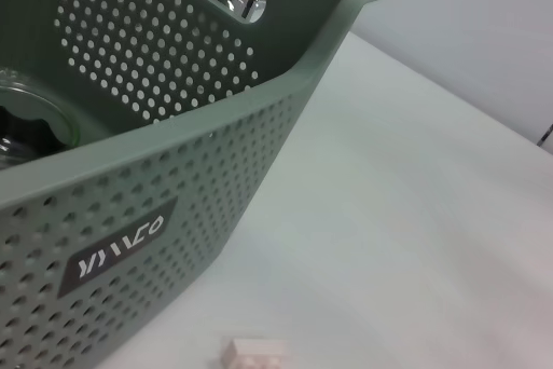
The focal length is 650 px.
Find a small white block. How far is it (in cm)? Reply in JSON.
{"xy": [251, 357], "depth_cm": 34.5}
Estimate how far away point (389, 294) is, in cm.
44.9
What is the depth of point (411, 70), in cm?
87.1
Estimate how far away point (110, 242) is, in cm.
22.8
